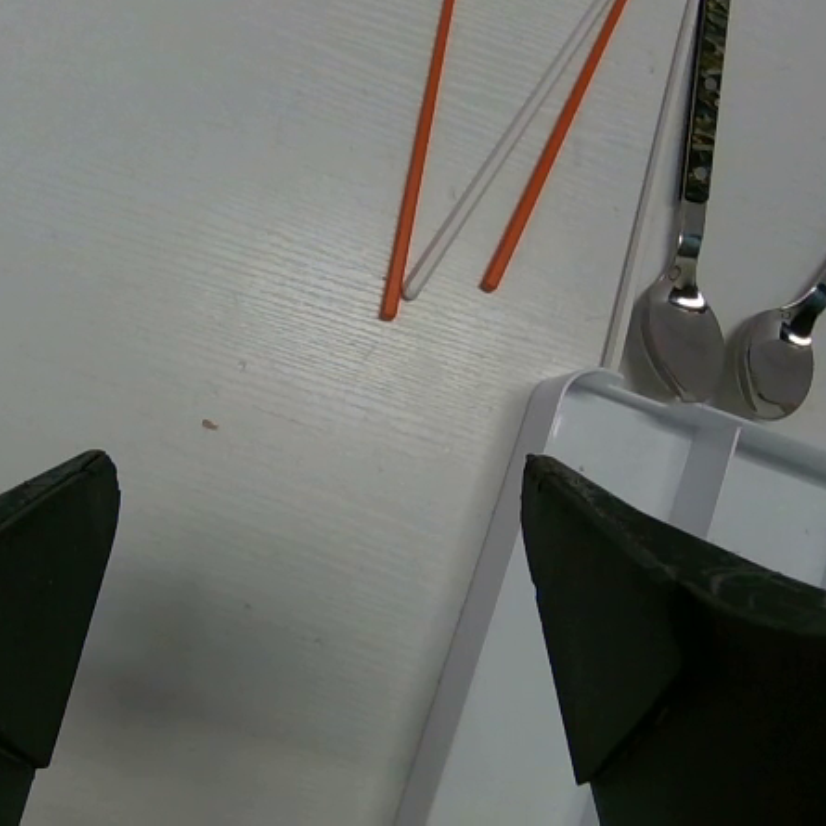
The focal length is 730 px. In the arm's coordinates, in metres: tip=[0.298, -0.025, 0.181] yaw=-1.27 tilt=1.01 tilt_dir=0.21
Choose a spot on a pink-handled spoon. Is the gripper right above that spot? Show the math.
Pink-handled spoon: at (774, 351)
Going straight down, the gripper lands at: (276, 473)
Offset right in the image ≈ 0.222 m
Offset up in the image ≈ 0.056 m
Image right, in the arm's axes = (cos(yaw), sin(yaw)) = (cos(-1.27), sin(-1.27)) = (0.296, -0.955)
Image up, in the arm's axes = (-sin(yaw), cos(yaw)) = (0.955, 0.296)
Move = offset right · image right + offset up · image up = 0.222 · (0.296, -0.955) + 0.056 · (0.955, 0.296) = (0.119, -0.195) m
New position = tip + move = (0.298, -0.025) + (0.119, -0.195) = (0.417, -0.220) m
Length of the move = √(0.119² + (-0.195)²) = 0.228 m
Lined up (within 0.02 m)? 0.228 ≥ 0.02, so no
